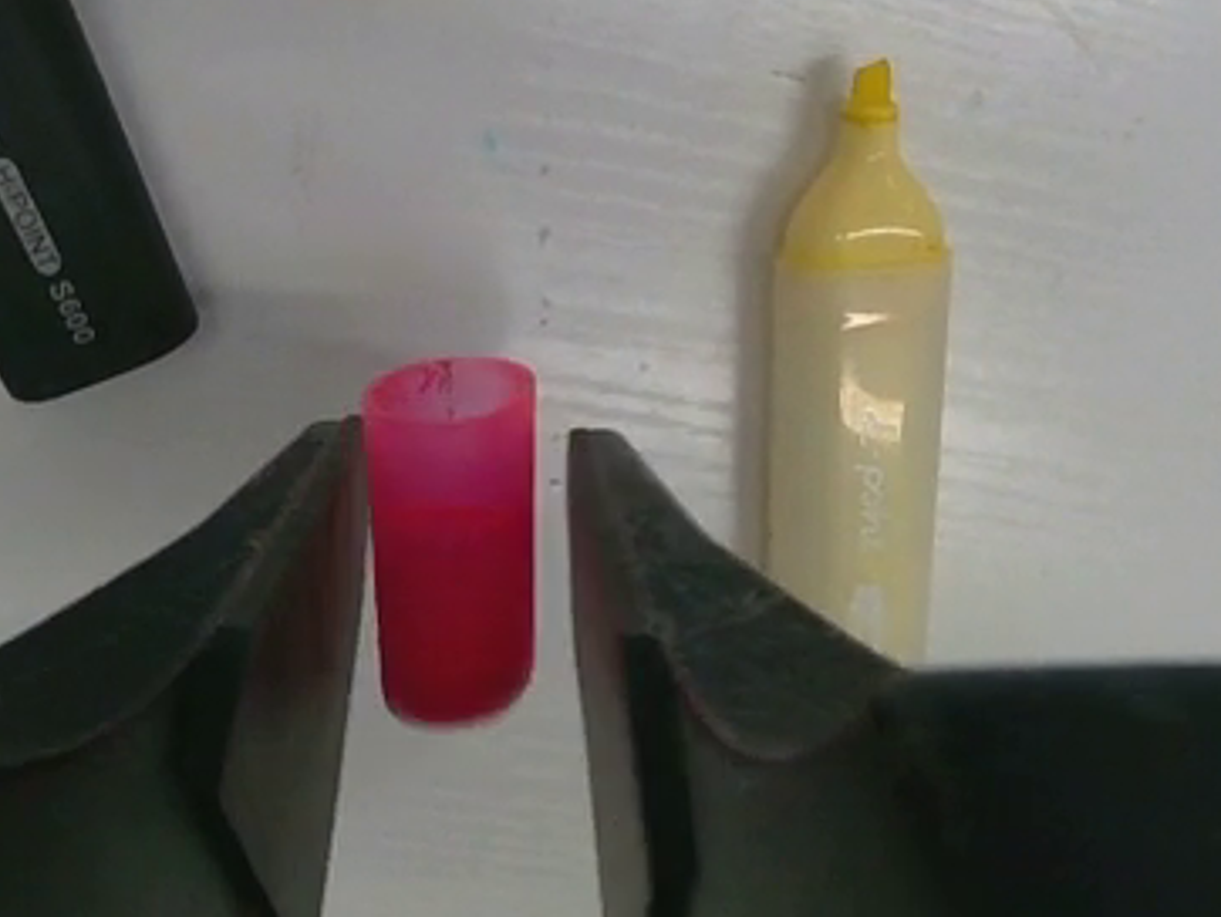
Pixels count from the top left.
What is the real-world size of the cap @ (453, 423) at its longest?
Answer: approximately 0.038 m
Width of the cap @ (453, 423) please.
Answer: approximately 0.016 m
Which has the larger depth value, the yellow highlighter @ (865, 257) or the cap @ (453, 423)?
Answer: the yellow highlighter
